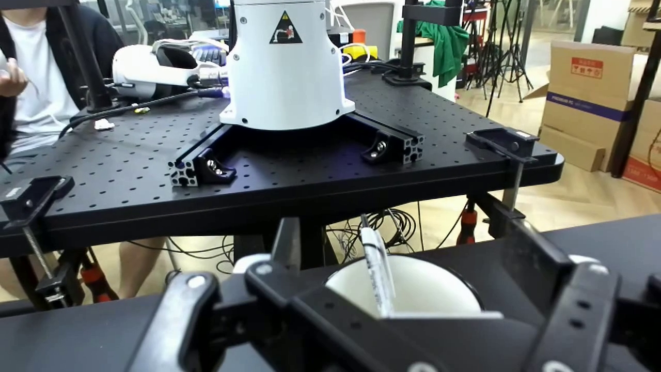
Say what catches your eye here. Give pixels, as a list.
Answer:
- pen [378, 265]

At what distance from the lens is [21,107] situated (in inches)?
47.95

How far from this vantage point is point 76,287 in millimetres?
389

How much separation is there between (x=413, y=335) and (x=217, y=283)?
5.6cm

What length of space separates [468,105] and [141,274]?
3183 millimetres

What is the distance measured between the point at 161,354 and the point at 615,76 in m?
2.56

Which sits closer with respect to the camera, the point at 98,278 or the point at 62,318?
the point at 62,318

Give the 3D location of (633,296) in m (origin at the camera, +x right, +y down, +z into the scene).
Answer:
(0.090, 0.032, 0.113)

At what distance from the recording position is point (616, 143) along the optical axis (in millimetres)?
2103

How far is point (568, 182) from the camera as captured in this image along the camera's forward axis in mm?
2139

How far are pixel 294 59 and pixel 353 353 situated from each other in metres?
0.42

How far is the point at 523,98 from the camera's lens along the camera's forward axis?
3571 mm

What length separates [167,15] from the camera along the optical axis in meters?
4.38

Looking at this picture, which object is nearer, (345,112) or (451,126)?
(345,112)

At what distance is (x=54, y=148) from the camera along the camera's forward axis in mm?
536

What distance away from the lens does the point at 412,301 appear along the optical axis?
0.22m

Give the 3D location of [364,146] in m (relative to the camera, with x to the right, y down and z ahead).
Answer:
(0.042, -0.054, 0.492)

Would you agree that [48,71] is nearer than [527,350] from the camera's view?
No
